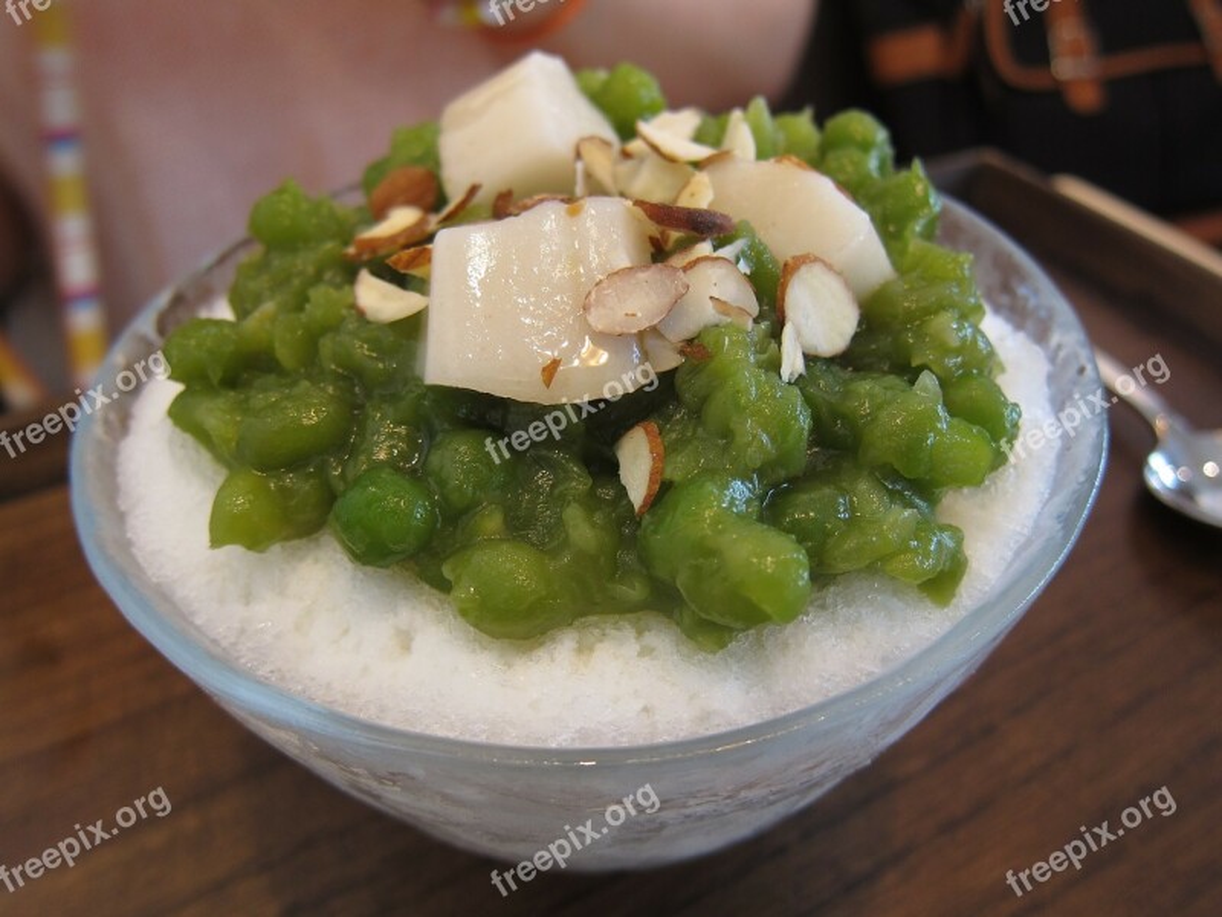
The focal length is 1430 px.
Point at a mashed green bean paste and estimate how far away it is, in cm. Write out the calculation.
Location: (568, 494)
Edge pixels: (171, 414), (1015, 408)
Apparent size = sqrt((1015 - 171)**2 + (414 - 408)**2) = 844 px
True size ~ 10.7 cm
Distance = focal length * true size / apparent size = 1430 * 10.7 / 844 = 18.1 cm
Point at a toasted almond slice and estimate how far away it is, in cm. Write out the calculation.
Location: (686, 219)
Edge pixels: (633, 205), (733, 228)
Apparent size = sqrt((733 - 633)**2 + (228 - 205)**2) = 103 px
True size ~ 1.4 cm
Distance = focal length * true size / apparent size = 1430 * 1.4 / 103 = 19.4 cm
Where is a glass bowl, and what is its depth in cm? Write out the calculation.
Location: (605, 781)
Edge pixels: (177, 667), (1040, 590)
Apparent size = sqrt((1040 - 177)**2 + (667 - 590)**2) = 866 px
True size ~ 10.6 cm
Distance = focal length * true size / apparent size = 1430 * 10.6 / 866 = 17.5 cm
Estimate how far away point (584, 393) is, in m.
0.178
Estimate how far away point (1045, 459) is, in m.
0.194
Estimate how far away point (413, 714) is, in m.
0.169
